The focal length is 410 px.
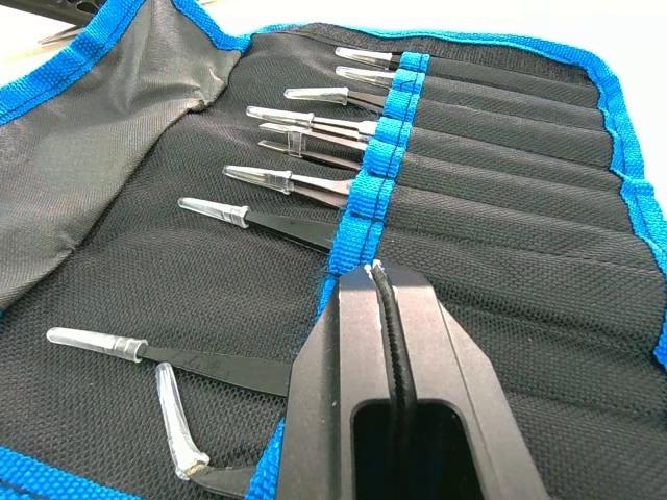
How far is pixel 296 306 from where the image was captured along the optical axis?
0.391 ft

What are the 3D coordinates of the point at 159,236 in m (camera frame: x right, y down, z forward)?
(-0.057, -0.004, 0.136)

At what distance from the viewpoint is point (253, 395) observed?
102mm

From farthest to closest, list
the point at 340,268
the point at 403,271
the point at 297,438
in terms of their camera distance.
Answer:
the point at 340,268, the point at 403,271, the point at 297,438

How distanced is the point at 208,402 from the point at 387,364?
59mm

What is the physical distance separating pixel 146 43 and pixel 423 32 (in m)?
0.13

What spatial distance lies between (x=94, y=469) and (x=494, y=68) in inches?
8.22

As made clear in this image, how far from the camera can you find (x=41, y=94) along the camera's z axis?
14.6 centimetres

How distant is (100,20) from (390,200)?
13.4cm

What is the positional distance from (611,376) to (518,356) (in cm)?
2.2

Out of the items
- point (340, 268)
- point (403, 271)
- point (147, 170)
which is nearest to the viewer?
point (403, 271)

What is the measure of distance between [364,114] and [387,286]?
11.2 centimetres

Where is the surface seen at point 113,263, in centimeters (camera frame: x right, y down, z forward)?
(-7.0, 0.5, 12.9)

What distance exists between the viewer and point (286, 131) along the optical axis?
0.527ft

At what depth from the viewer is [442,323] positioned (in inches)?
2.75

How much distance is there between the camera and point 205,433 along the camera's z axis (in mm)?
97

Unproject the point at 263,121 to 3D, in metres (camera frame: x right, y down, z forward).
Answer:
(-0.029, -0.053, 0.170)

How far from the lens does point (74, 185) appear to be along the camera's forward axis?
14.3 centimetres

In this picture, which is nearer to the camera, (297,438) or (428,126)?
(297,438)

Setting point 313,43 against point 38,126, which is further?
point 313,43

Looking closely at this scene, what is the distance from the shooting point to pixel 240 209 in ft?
0.45

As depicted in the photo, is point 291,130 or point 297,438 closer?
point 297,438

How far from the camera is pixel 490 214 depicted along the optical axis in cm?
12.9
